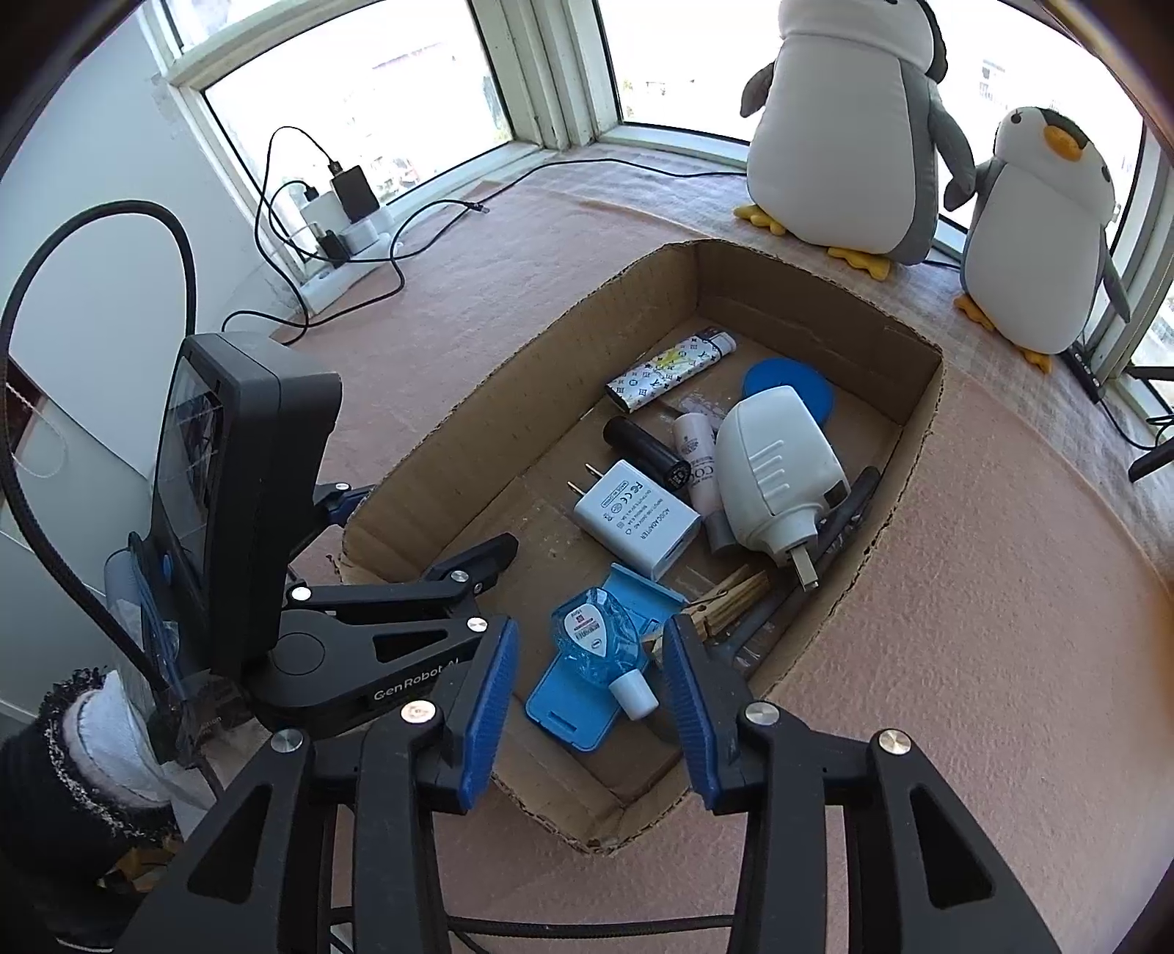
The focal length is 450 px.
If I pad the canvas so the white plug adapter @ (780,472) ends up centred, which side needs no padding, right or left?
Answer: Left
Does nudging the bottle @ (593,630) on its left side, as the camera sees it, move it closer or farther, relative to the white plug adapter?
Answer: Closer
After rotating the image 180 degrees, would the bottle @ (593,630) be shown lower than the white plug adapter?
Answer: No
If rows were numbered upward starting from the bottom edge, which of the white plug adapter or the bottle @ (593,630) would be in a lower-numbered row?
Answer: The bottle
